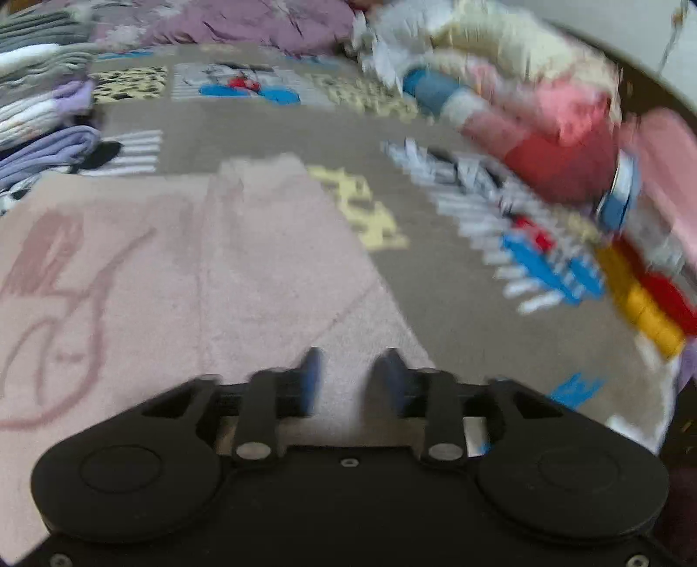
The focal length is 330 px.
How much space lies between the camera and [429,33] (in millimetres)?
659

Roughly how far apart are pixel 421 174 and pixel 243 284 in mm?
327

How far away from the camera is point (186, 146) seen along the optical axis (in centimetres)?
29.7

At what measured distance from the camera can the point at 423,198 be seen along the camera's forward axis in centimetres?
36.6

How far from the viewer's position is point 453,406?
0.257ft

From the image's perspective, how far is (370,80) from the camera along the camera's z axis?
0.86 metres

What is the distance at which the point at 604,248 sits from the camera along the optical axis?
462 mm

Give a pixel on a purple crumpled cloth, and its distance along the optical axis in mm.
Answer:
(244, 22), 886 mm

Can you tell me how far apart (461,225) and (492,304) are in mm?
118

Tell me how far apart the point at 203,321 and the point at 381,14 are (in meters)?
1.32

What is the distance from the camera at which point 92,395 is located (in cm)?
10.3

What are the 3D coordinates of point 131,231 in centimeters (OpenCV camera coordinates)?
(-13.4, -3.1, 16.4)

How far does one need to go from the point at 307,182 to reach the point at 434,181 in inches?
8.73

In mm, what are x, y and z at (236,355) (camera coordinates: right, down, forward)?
(-52, 33, 138)

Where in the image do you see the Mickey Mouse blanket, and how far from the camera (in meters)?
(435, 279), 0.264 meters

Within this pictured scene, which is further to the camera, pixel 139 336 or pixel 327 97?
pixel 327 97

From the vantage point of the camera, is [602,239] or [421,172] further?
[602,239]

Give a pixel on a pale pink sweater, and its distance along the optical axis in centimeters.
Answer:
(183, 271), 15.7 centimeters

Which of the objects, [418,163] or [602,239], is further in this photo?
[602,239]

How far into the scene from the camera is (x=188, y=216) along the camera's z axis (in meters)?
0.19
